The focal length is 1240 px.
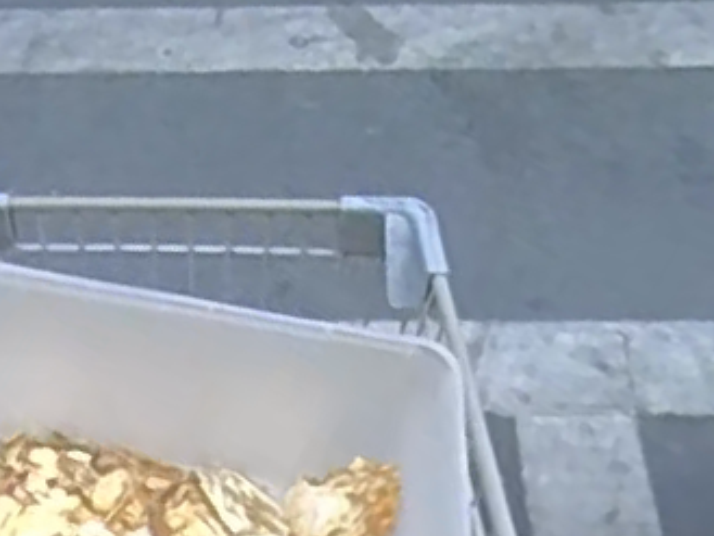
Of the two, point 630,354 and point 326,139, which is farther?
point 326,139

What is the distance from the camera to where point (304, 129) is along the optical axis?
6.890ft

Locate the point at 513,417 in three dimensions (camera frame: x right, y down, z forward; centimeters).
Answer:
(21.2, 20.8, 175.6)

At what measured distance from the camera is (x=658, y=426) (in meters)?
1.812

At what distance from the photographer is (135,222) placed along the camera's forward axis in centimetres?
90.9

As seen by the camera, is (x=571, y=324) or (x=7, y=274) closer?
(x=7, y=274)

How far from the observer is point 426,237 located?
86.2 cm

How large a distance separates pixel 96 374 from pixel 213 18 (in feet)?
4.815

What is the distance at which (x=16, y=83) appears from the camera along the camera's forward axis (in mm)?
2112

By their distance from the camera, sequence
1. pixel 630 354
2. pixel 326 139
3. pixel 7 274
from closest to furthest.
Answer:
1. pixel 7 274
2. pixel 630 354
3. pixel 326 139

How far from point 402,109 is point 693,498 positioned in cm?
77.4

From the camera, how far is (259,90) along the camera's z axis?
2.146 meters

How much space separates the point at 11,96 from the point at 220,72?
357 millimetres

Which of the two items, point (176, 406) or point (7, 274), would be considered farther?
point (176, 406)

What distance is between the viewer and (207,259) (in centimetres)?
92.3

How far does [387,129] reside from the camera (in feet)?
6.892

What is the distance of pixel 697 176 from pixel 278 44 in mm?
708

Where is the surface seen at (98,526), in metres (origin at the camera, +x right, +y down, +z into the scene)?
(-0.167, 0.168, 0.788)

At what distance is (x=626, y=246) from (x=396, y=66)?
488mm

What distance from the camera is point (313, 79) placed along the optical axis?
2151mm

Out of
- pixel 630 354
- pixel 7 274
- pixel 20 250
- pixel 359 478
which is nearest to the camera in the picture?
pixel 7 274

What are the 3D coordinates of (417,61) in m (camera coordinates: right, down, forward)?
(0.095, -0.341, 2.175)

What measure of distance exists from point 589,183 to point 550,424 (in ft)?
1.511
